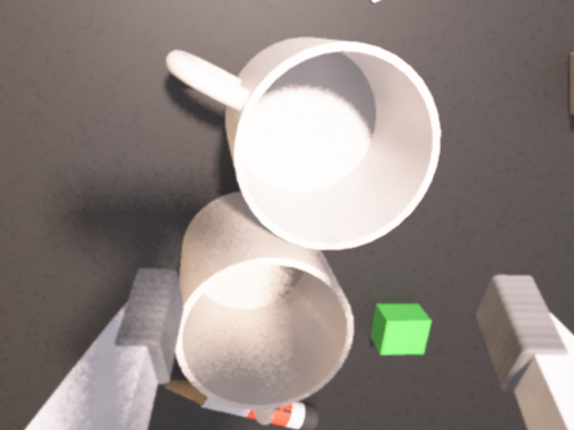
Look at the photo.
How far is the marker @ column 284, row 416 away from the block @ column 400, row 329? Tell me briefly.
About 10.3 centimetres, straight-line.
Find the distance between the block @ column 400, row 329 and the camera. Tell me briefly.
Depth: 32.7 centimetres.
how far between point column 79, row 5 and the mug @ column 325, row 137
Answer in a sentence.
It comes to 14.7 centimetres.
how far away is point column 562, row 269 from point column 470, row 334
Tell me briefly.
Around 8.0 centimetres.
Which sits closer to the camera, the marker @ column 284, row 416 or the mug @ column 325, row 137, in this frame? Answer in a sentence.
The mug is closest.
